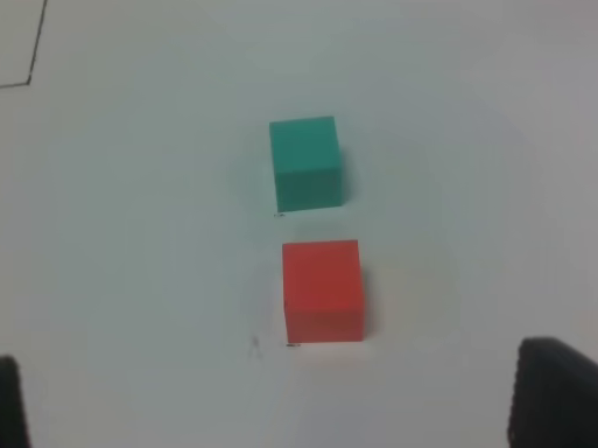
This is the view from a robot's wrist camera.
the red block at column 323, row 285 left-right relation to gripper: right
sideways move to the teal cube at column 308, row 166 (cm): right 3.8
the teal cube at column 308, row 166 approach-axis distance ahead of gripper (cm): 27.1
